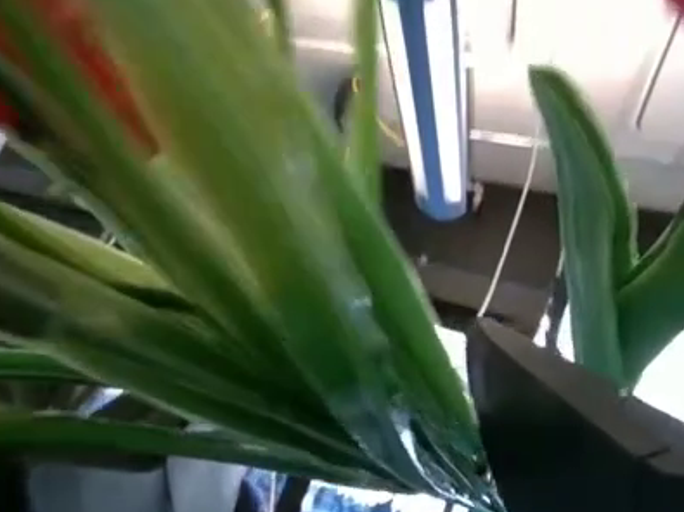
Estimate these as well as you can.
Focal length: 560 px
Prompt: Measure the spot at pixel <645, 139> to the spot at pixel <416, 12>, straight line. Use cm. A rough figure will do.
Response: Best guess: 192 cm.

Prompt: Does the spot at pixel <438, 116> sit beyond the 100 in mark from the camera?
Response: no

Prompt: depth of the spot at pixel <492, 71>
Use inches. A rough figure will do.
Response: It's roughly 111 in from the lens.

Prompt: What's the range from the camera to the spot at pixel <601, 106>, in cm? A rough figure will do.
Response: It's roughly 279 cm from the lens.

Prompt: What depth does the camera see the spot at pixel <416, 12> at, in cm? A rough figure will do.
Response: Close to 150 cm.

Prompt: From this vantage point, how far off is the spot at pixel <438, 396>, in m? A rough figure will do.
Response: Somewhere near 0.10 m.

